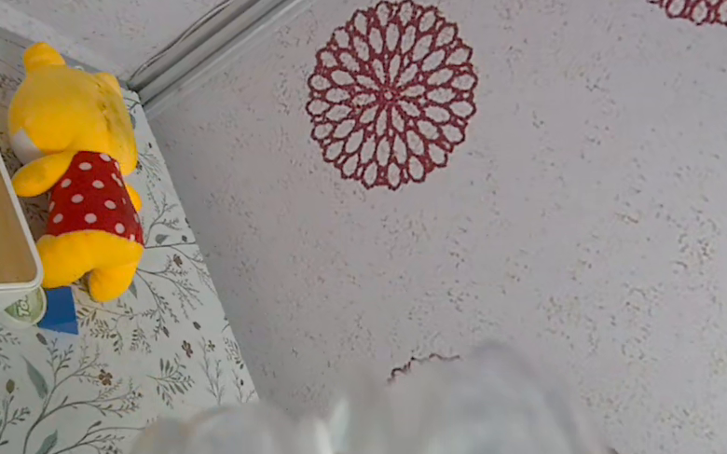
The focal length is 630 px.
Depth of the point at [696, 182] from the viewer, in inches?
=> Somewhere near 26.0 inches.
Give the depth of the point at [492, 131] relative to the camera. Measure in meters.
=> Somewhere near 0.725 meters.
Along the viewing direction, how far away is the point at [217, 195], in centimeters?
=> Around 82.4 centimeters.
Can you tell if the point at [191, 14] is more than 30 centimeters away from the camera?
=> Yes.
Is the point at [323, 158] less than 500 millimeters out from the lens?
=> No.
